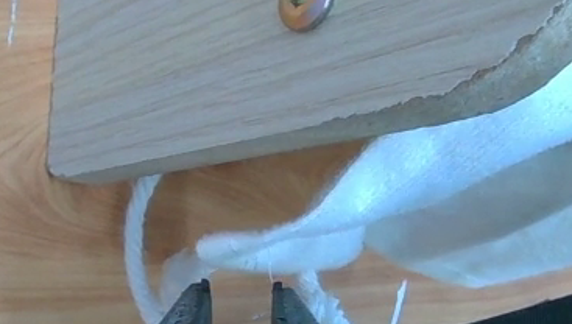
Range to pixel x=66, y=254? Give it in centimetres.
18.5

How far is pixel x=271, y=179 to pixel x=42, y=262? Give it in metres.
0.093

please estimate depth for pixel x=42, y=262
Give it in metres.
0.179

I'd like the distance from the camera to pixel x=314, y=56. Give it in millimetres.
118

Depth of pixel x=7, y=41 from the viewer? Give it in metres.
0.180

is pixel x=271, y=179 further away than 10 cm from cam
Yes

